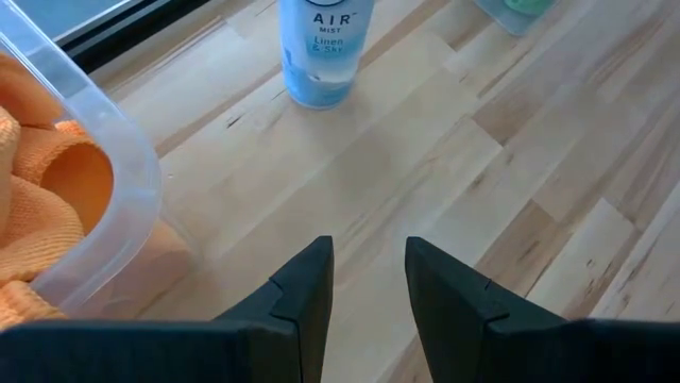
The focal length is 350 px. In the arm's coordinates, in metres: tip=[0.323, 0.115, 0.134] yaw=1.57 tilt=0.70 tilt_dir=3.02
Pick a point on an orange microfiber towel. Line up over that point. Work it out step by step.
Orange microfiber towel: pixel (55, 166)
Going straight down, the gripper lands at: (338, 290)
Offset right in the image ≈ -0.137 m
Offset up in the image ≈ 0.046 m
Image right, in the arm's axes = (cos(yaw), sin(yaw)) = (cos(1.57), sin(1.57)) = (0.001, 1.000)
Image up, in the arm's axes = (-sin(yaw), cos(yaw)) = (-1.000, 0.001)
Move = offset right × image right + offset up × image up = -0.137 × (0.001, 1.000) + 0.046 × (-1.000, 0.001) = (-0.046, -0.137) m
Target = tip + move = (0.323, 0.115) + (-0.046, -0.137) = (0.277, -0.022) m
Length of the move = √((-0.046)² + (-0.137)²) = 0.145 m
Lined up before the move (within 0.02 m)? 0.145 ≥ 0.02, so no
